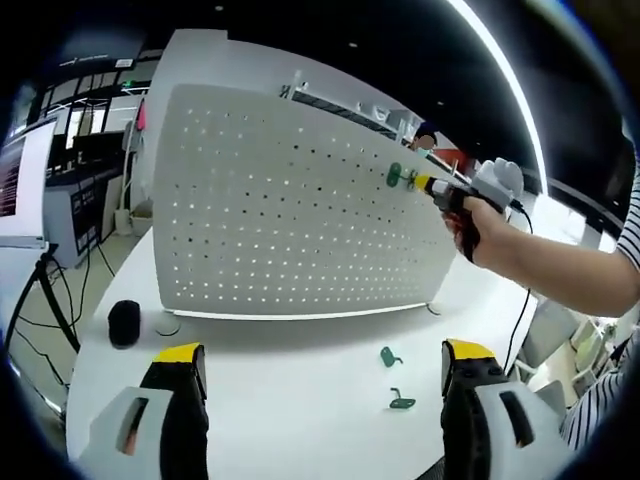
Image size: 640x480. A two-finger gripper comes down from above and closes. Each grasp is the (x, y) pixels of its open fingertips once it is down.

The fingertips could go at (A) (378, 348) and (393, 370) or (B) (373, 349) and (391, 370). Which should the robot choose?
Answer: A

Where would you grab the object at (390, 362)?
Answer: [[378, 348], [394, 369]]

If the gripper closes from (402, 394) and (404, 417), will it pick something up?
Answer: Yes

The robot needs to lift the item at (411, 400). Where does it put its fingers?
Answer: [[396, 395], [402, 416]]

